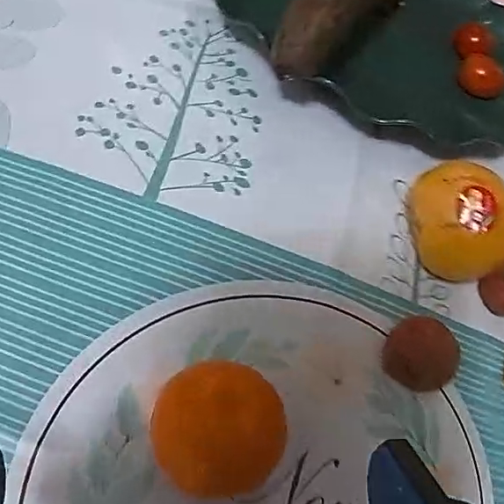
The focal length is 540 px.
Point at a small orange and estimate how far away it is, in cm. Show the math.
Position in the image: (219, 420)
Edge pixels: (149, 428), (287, 428)
Apparent span = 287 − 149 = 138 px
Real span ≈ 4.5 cm
Distance = focal length × real span / apparent span = 540 × 4.5 / 138 = 17.6 cm
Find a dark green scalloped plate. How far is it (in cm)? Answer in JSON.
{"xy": [395, 74], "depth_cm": 28.2}
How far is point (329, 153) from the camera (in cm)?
25.5
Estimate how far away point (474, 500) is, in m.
0.20
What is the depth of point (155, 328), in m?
0.21
